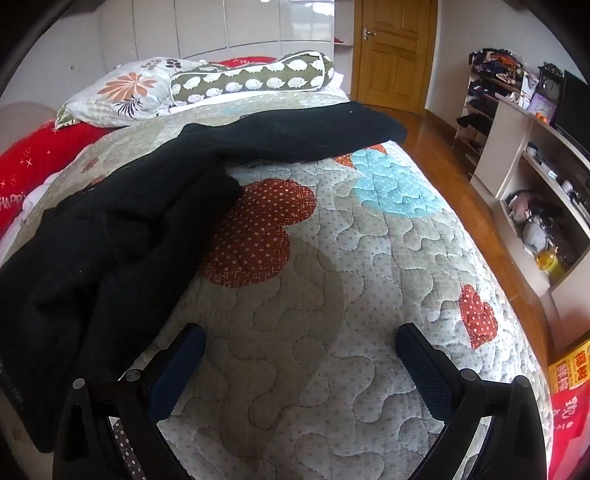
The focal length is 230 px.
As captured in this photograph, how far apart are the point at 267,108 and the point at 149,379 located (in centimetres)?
38.4

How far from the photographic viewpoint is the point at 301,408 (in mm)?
82

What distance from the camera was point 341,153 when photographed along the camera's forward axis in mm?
185

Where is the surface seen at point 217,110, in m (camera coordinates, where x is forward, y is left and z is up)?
(0.340, 0.147, 0.285)

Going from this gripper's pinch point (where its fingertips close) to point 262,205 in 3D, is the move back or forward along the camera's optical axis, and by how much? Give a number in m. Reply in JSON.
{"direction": "forward", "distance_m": 0.021}

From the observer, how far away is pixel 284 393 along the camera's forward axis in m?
0.087

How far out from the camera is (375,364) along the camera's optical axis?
0.302 ft

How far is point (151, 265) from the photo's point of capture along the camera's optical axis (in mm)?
104

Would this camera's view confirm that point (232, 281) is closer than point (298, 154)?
Yes

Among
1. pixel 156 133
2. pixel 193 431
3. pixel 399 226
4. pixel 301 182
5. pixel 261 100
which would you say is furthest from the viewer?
pixel 261 100

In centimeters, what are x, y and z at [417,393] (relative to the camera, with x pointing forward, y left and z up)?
(8.1, -5.5, -6.0)

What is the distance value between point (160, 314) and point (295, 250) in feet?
0.271

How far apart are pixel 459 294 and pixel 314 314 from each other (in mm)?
93

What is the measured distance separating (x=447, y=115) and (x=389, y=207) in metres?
2.688

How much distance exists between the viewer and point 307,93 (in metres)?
0.371

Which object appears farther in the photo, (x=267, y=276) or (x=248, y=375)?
(x=267, y=276)

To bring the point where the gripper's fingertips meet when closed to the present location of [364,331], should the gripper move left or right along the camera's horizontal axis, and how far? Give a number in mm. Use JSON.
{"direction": "right", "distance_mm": 32}

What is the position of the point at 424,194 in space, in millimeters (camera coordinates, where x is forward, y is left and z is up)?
(172, -113, 60)

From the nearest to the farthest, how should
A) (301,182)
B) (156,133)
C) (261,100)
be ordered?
(301,182)
(156,133)
(261,100)

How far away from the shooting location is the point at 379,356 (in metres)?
0.094

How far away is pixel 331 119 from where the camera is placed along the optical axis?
0.214 meters

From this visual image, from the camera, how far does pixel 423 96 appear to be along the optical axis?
191.1cm

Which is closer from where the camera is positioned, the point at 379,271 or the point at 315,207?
the point at 379,271

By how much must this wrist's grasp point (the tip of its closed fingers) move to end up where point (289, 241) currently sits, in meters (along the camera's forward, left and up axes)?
(0.004, 0.005, 0.049)

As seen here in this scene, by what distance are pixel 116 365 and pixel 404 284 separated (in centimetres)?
16.2

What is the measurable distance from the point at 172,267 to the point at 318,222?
0.091 m

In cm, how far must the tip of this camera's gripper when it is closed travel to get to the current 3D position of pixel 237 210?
8.5
